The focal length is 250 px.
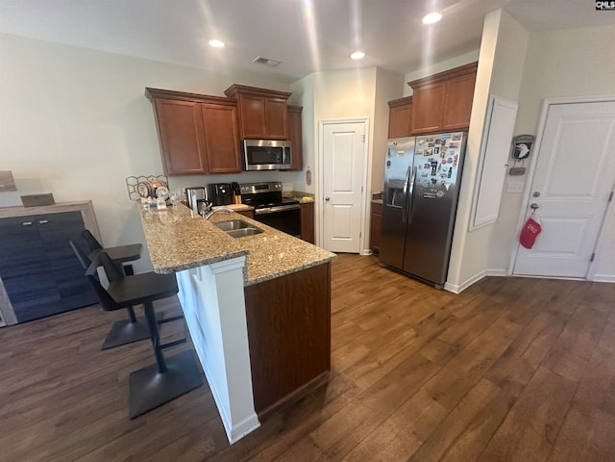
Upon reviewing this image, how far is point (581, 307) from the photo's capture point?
8.32ft

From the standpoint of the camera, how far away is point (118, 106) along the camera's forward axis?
3.00m

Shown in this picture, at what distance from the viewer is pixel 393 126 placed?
374 centimetres

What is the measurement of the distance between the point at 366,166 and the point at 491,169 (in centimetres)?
160

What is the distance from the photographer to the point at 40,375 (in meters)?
1.84

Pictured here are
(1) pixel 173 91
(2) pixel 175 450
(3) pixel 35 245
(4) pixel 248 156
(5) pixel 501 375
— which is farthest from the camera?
(4) pixel 248 156

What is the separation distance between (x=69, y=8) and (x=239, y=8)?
4.58 ft

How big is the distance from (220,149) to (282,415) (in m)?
3.15

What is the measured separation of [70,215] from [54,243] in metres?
0.32

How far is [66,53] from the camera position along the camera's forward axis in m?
2.68

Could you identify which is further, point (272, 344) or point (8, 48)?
point (8, 48)

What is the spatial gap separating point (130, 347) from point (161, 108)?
2650 millimetres

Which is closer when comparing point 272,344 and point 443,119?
point 272,344

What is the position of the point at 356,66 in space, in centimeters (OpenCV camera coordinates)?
(70, -231, 349)

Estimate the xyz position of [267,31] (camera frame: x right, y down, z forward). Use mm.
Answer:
(-398, -1991, 2473)

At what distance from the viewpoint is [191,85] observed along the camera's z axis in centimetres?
340

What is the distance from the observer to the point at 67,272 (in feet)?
8.39

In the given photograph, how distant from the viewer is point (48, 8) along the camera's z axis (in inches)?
80.4

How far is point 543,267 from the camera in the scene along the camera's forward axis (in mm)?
3195

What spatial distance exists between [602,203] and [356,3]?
137 inches

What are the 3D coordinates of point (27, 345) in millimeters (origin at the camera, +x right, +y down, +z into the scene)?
(-2437, 991, 2154)

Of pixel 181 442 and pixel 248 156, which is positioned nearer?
pixel 181 442

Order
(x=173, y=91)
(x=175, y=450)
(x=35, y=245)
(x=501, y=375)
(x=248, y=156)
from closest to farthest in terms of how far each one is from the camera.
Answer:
(x=175, y=450)
(x=501, y=375)
(x=35, y=245)
(x=173, y=91)
(x=248, y=156)
